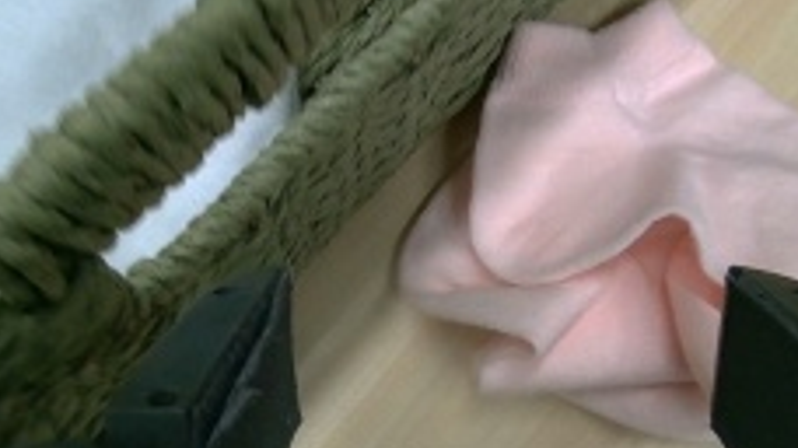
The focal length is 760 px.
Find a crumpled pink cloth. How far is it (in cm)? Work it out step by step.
Position in the image: (635, 229)
Edges: (558, 24), (706, 436)
Span in the image = sqrt((706 - 558)^2 + (436 - 24)^2) = 438 px
Physical span ≈ 11.3 cm
Distance = focal length * physical span / span in the image = 760 * 11.3 / 438 = 19.6 cm
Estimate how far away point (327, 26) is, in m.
0.08
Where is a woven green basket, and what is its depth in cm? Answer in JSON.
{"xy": [215, 78], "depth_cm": 7.6}
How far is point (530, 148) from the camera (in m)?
0.20
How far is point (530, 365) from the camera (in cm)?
19.2
